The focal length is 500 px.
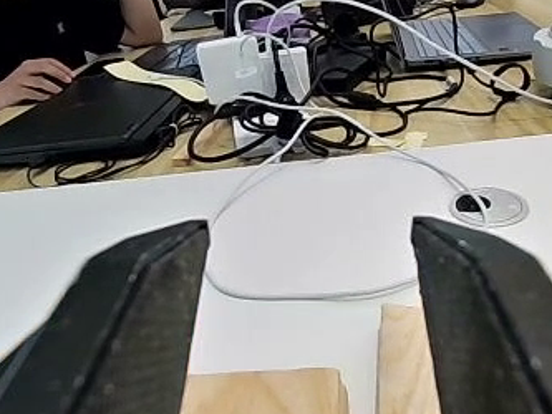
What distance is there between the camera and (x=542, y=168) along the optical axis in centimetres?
42.3

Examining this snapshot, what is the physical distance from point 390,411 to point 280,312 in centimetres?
11.4

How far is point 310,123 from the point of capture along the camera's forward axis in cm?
54.2

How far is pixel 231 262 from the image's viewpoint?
380 millimetres

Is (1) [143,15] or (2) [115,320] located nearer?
(2) [115,320]

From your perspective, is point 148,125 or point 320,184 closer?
point 320,184

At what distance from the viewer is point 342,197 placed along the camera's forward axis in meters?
0.438

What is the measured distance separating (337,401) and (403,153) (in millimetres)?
313

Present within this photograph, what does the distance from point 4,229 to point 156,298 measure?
479 millimetres

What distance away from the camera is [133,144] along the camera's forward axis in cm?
62.5

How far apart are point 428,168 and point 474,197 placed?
3.04 inches

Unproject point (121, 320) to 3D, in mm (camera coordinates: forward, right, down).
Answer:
(66, -19, 14)

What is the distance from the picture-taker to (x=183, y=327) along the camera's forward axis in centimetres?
8.6

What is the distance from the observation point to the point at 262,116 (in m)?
0.551

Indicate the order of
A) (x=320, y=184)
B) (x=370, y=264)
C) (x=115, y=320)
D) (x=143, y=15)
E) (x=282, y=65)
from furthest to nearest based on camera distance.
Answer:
(x=143, y=15)
(x=282, y=65)
(x=320, y=184)
(x=370, y=264)
(x=115, y=320)

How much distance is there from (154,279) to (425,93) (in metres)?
0.653

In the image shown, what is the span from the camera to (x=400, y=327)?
0.869 ft

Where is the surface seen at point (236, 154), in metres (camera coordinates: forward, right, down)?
(0.547, -0.043, -0.057)

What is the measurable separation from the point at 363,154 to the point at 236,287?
0.727ft

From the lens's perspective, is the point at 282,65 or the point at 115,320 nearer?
the point at 115,320

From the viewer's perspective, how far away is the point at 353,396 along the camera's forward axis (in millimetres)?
256

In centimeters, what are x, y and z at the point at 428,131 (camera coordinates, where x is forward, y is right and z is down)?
(55.5, 17.2, -8.5)

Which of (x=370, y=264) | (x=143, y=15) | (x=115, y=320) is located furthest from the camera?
(x=143, y=15)
